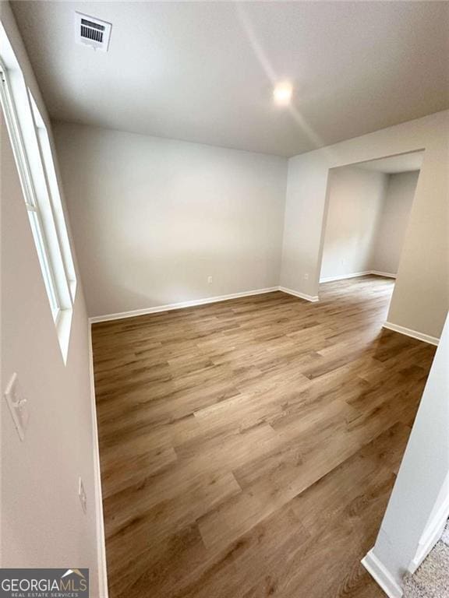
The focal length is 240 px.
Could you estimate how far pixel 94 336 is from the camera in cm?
295

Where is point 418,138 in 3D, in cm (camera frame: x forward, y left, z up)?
(272, -221, 184)

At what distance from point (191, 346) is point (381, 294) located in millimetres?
4221

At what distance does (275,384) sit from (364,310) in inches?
106

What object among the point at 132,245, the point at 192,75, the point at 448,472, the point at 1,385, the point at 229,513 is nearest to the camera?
the point at 1,385

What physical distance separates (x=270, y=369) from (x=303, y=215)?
3136 mm

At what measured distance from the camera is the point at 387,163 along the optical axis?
4844 millimetres

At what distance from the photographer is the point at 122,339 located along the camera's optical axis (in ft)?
9.53

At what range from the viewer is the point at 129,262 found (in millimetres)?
3436

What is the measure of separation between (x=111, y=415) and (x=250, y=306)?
2.76m

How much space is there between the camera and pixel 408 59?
1.70 m

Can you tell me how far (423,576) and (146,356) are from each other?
236 cm

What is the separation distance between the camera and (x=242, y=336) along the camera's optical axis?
10.0 ft

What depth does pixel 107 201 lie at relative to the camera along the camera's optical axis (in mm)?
3107

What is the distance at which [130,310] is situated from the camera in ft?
11.9

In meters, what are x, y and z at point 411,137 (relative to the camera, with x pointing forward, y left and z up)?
(2.76, -2.17, 1.88)

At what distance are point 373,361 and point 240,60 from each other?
291 cm

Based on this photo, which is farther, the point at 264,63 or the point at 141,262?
the point at 141,262

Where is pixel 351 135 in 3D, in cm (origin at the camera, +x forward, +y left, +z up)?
(325, -173, 223)

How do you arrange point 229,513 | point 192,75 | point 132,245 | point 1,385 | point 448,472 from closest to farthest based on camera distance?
1. point 1,385
2. point 448,472
3. point 229,513
4. point 192,75
5. point 132,245

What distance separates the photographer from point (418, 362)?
2.52 metres

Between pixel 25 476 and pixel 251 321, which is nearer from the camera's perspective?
pixel 25 476

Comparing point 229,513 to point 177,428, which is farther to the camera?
point 177,428
